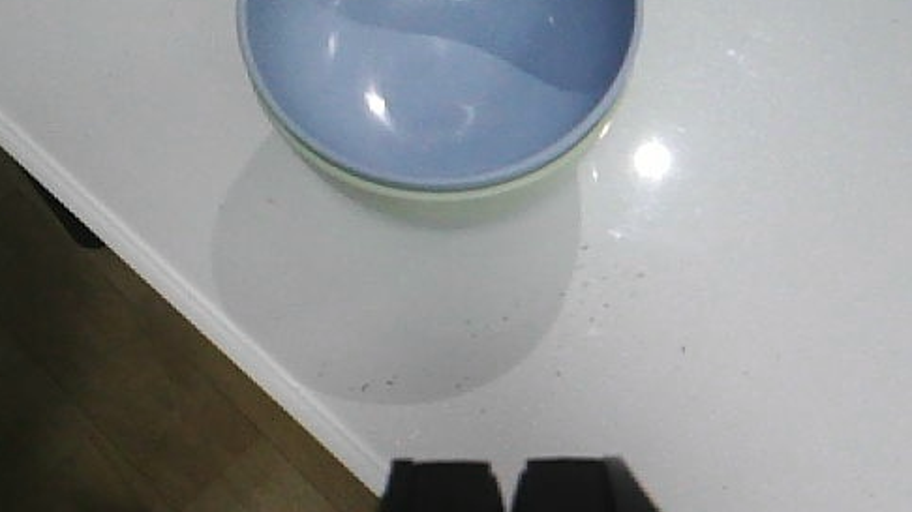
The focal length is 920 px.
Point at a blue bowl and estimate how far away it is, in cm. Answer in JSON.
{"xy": [441, 0], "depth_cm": 36.7}
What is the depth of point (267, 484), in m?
1.11
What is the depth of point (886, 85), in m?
0.39
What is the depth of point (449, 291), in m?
0.34
